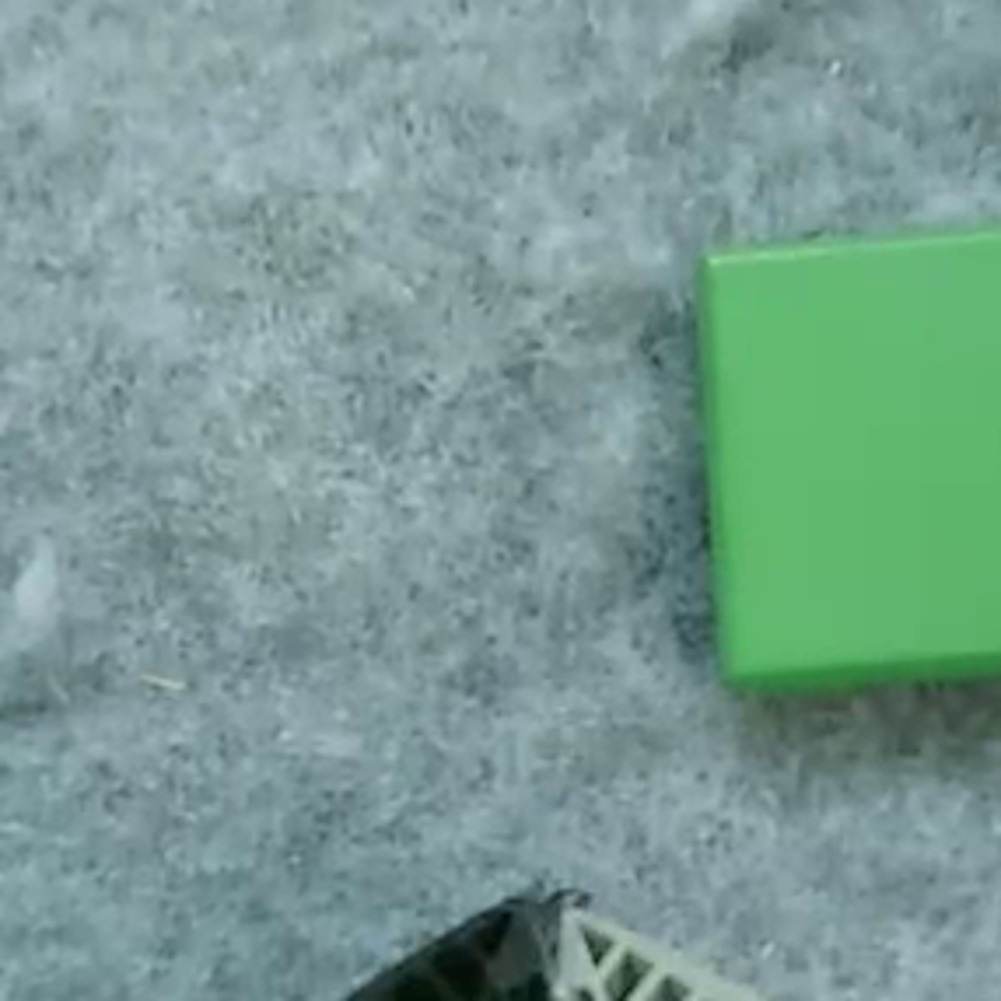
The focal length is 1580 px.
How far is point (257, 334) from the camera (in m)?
0.138
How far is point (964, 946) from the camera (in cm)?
12.8
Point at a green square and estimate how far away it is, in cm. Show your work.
Pixel: (939, 456)
Edges: (920, 230), (951, 677)
Size in pixels = √((951 − 920)² + (677 − 230)²) = 448 px
Real size ≈ 3.5 cm
Distance = focal length × real size ÷ size in pixels = 1580 × 3.5 ÷ 448 = 12.3 cm
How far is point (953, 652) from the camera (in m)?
0.121
